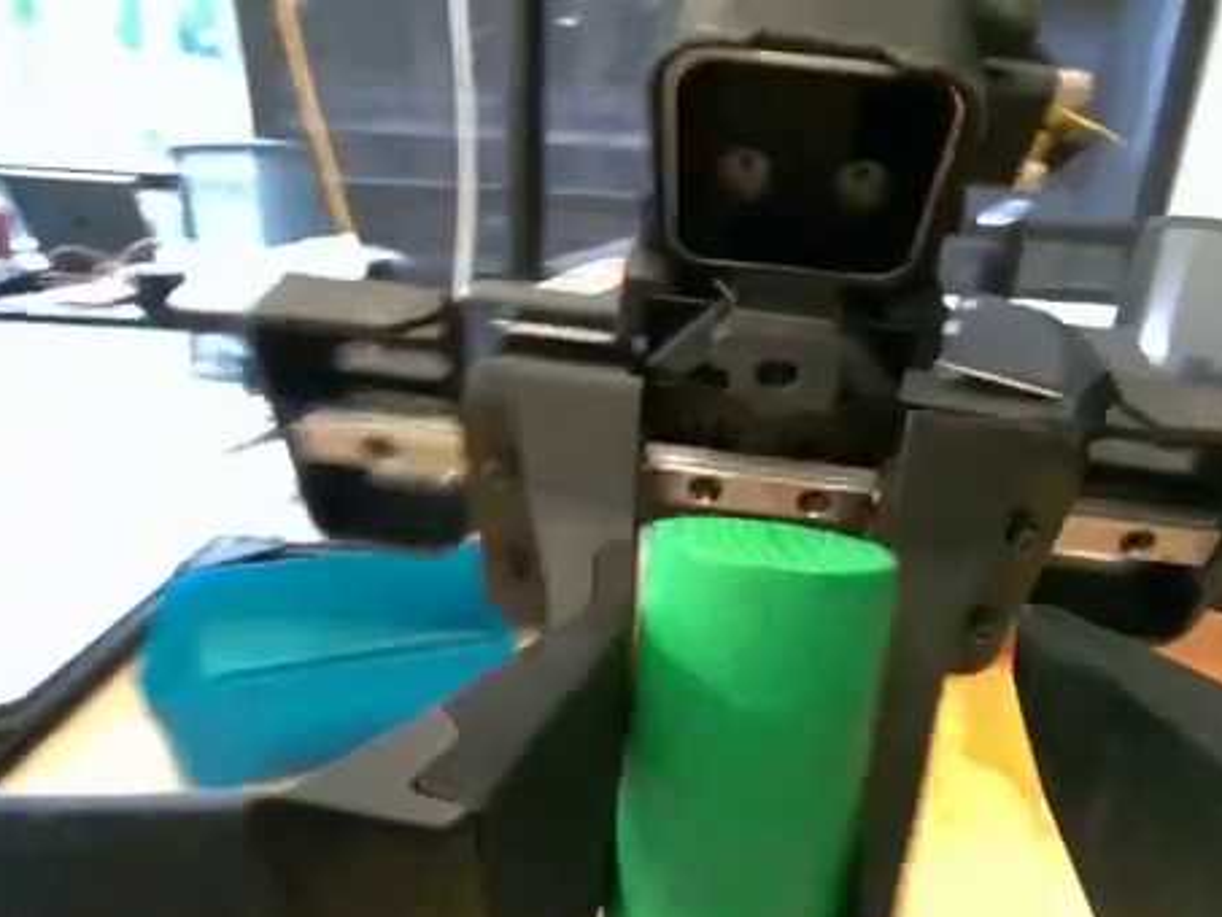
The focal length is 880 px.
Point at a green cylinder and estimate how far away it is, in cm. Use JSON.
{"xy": [767, 592], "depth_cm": 8.9}
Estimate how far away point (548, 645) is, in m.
0.090
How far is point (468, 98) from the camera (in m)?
2.906
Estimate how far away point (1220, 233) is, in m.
2.413
